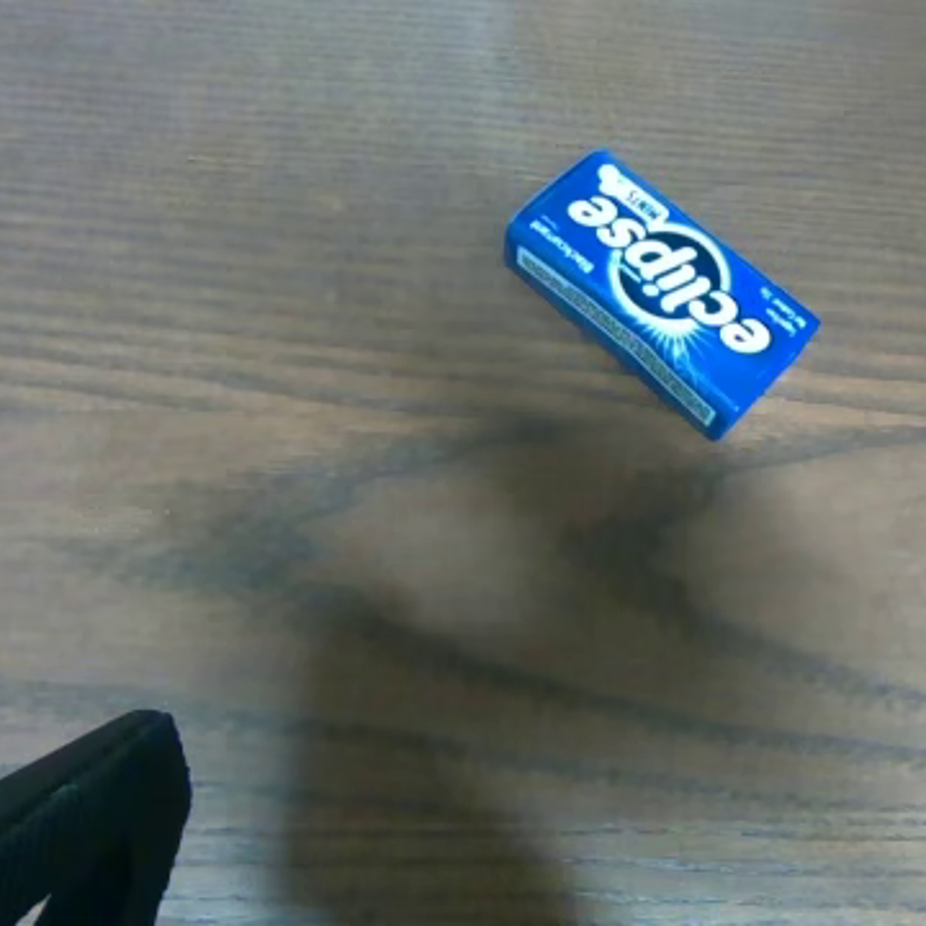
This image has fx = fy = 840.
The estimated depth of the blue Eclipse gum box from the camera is 0.209 meters.
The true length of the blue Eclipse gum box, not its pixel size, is 0.077 meters.
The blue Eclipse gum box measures 0.039 meters across.
